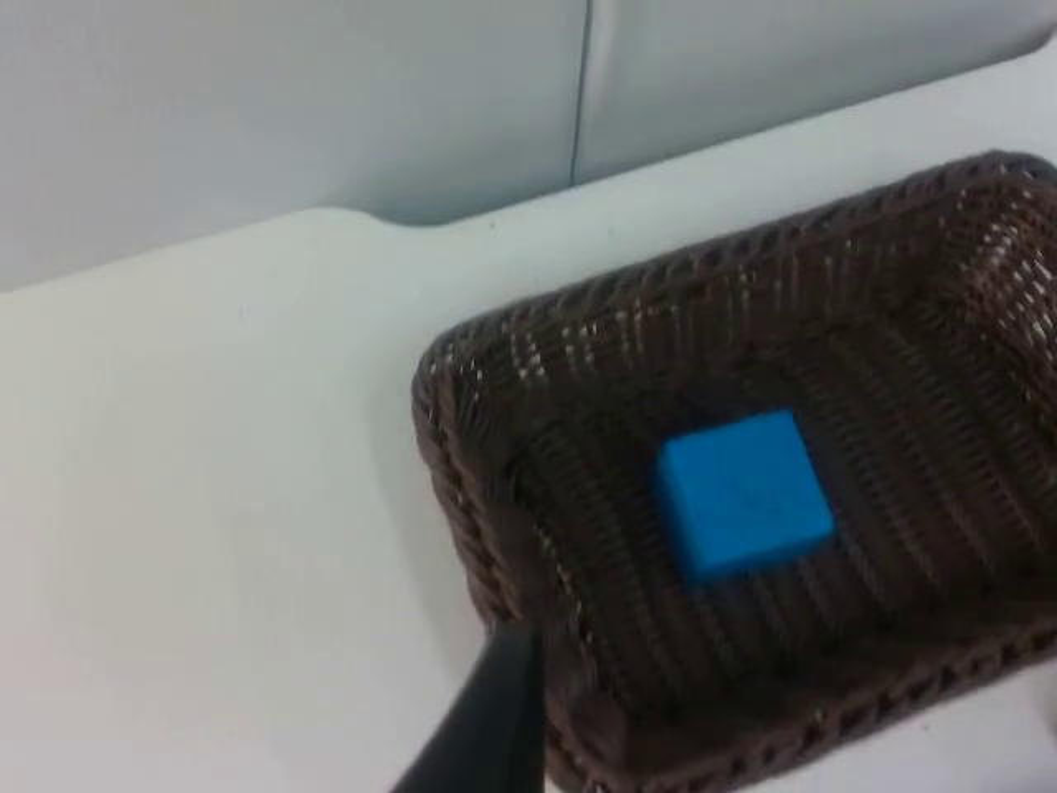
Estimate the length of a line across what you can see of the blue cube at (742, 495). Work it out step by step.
Actual span: about 5.4 cm
Edge pixels: (668, 516), (814, 475)
Span in the image = sqrt((814 - 668)^2 + (516 - 475)^2) = 152 px
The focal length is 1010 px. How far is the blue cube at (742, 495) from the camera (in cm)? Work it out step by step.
Distance from the camera = focal length * actual span / span in the image = 1010 * 5.4 / 152 = 35.9 cm
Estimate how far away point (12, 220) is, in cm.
42.2
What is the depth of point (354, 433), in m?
0.444
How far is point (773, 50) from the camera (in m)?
0.503
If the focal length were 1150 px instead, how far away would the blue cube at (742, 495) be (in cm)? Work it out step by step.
Distance from the camera = focal length * actual span / span in the image = 1150 * 5.4 / 152 = 40.9 cm
